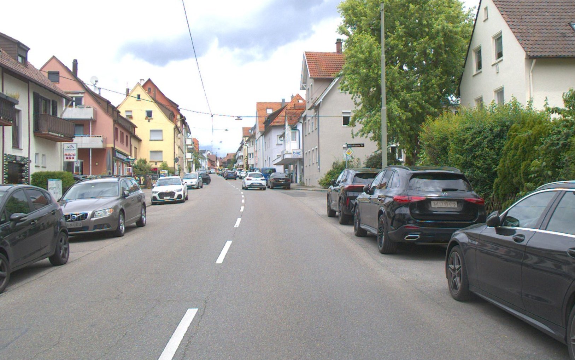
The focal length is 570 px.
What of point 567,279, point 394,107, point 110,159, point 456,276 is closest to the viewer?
point 567,279

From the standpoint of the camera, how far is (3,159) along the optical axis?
2792 centimetres

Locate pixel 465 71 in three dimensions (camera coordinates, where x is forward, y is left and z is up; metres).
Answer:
(33.81, -10.68, 6.18)

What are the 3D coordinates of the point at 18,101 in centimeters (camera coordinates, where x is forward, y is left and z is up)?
(2742, 1278, 357)

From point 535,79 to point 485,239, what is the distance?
76.0ft

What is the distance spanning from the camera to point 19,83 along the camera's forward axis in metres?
30.1

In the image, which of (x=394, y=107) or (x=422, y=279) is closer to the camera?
(x=422, y=279)

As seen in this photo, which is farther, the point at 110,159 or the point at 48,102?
the point at 110,159

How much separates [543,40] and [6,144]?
26.6 metres

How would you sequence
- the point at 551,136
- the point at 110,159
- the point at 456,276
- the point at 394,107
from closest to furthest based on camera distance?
the point at 456,276
the point at 551,136
the point at 394,107
the point at 110,159

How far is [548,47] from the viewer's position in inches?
1050

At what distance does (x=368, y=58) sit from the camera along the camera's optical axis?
32766mm

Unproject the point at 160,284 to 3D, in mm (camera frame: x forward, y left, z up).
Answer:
(7711, 1697, -1321)

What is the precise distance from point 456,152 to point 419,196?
9.19 m

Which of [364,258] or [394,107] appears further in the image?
[394,107]

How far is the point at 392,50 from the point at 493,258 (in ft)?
108

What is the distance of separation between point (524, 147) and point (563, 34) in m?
16.1

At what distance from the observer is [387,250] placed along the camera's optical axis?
422 inches

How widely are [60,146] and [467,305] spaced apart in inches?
1323

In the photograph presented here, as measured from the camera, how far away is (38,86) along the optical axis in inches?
1230

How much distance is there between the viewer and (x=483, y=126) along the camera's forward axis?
1721cm

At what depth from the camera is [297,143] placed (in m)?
65.8

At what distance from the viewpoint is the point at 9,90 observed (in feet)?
94.6
